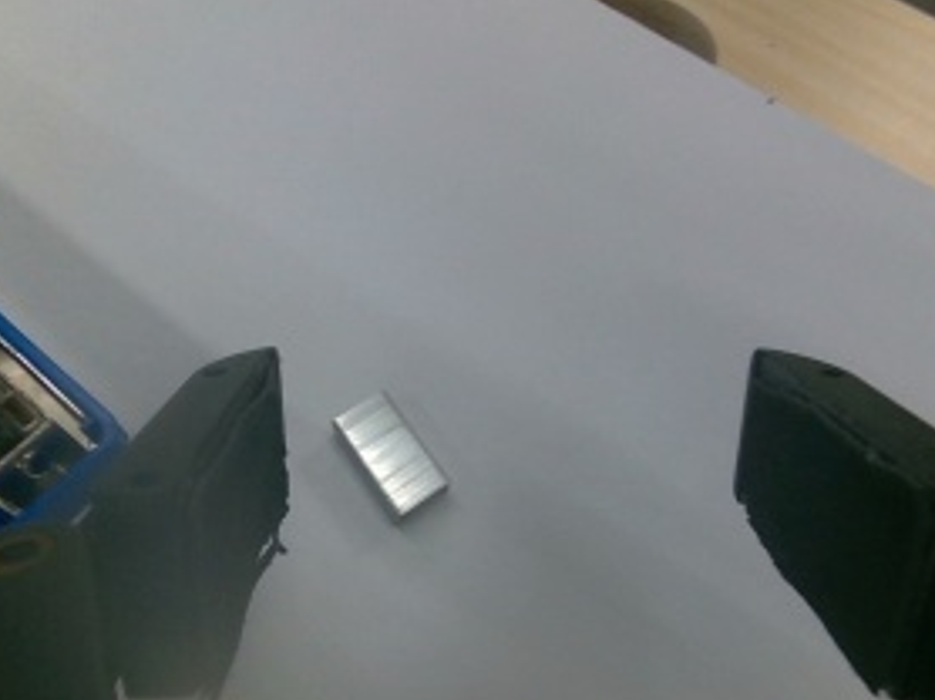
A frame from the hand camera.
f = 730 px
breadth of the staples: 0.012 m.
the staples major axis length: 0.025 m.
